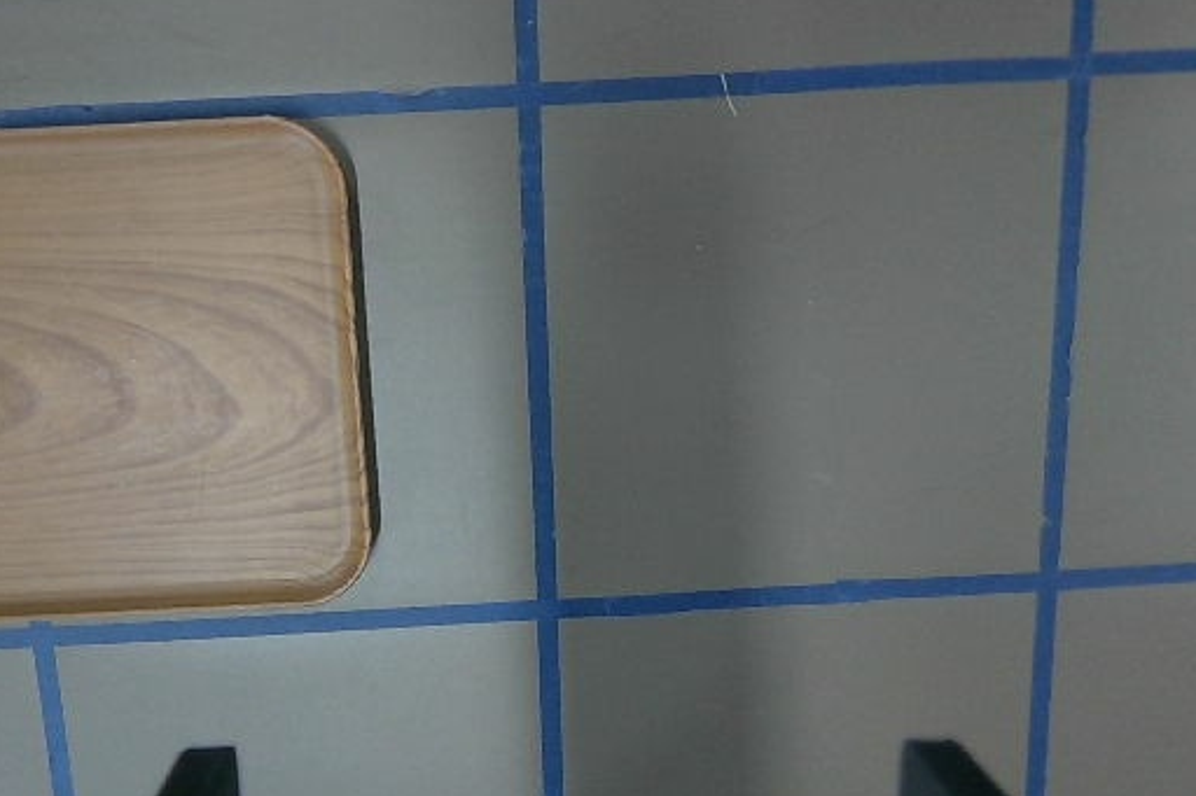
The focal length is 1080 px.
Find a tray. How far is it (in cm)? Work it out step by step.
Pixel: (43, 365)
Opposite edges: (28, 132), (50, 612)
Size in the image = sqrt((50 - 28)**2 + (612 - 132)**2) = 481 px
Real size ~ 22.2 cm
Depth = focal length * real size / size in the image = 1080 * 22.2 / 481 = 49.8 cm
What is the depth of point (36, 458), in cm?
49.6
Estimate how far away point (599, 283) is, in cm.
48.5
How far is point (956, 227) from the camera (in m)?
0.483
